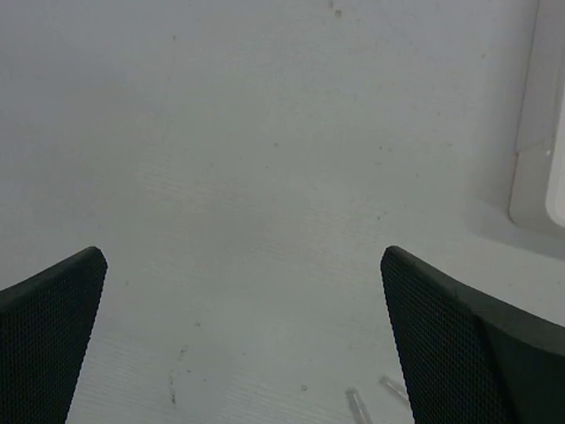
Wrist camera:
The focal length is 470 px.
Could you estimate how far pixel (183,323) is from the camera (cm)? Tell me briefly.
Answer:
About 34.6 cm.
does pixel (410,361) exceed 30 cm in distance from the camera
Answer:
no
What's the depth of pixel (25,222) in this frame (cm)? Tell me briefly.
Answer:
34.4 cm or so.
